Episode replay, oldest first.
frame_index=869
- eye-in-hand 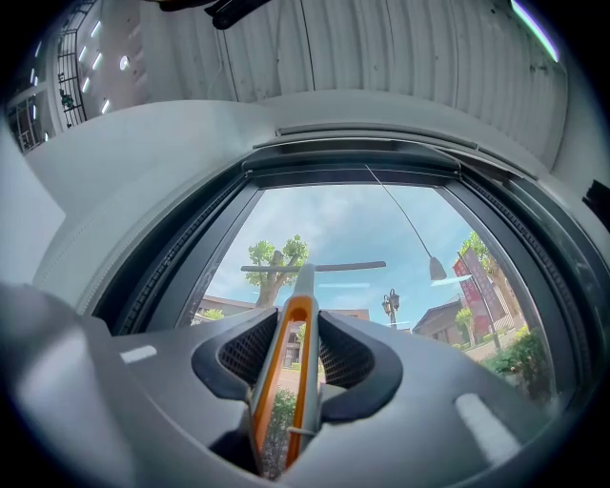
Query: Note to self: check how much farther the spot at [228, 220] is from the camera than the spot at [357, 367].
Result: roughly 31.1 centimetres
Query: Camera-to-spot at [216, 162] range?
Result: roughly 39.6 centimetres
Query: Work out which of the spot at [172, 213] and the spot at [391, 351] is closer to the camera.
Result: the spot at [391, 351]
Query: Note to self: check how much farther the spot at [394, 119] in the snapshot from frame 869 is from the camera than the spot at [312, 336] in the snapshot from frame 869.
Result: roughly 70.4 centimetres
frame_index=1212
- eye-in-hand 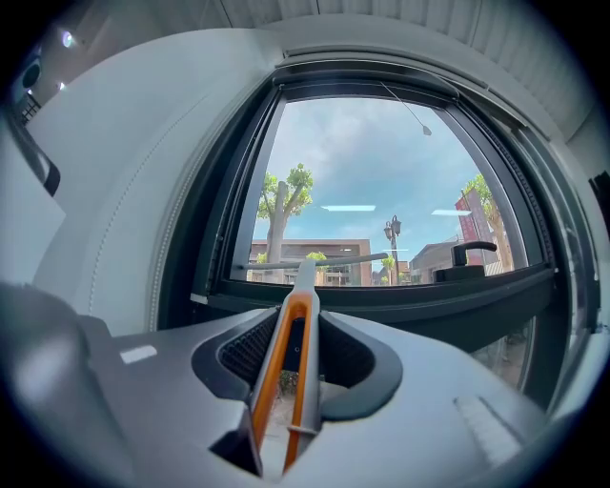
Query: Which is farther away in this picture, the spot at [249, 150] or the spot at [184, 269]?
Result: the spot at [249, 150]
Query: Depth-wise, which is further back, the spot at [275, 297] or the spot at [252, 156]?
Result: the spot at [252, 156]
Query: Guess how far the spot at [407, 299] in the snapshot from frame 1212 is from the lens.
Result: roughly 13.8 centimetres
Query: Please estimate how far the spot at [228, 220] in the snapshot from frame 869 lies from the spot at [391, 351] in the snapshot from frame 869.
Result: roughly 41.0 centimetres
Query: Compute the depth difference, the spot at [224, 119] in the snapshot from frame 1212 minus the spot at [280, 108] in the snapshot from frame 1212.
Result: roughly -15.6 centimetres
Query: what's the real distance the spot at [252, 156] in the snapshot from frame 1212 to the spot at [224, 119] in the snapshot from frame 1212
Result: roughly 13.4 centimetres
